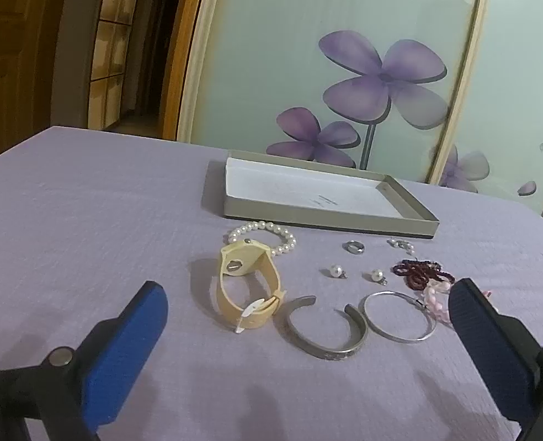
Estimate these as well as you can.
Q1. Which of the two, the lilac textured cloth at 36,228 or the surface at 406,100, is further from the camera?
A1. surface at 406,100

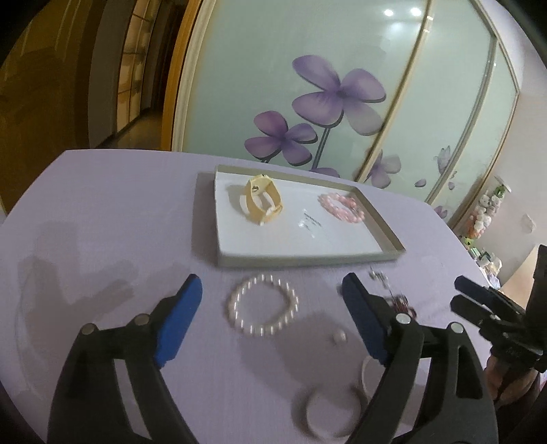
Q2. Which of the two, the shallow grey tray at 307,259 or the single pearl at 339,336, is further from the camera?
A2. shallow grey tray

